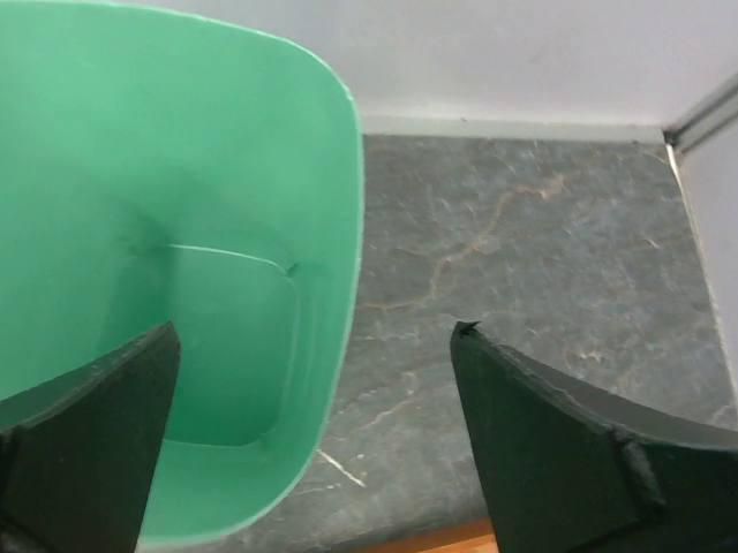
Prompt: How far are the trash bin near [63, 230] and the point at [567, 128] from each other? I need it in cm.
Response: 49.7 centimeters

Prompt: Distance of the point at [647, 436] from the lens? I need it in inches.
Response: Approximately 2.8 inches.

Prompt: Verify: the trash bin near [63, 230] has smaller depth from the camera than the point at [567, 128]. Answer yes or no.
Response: yes

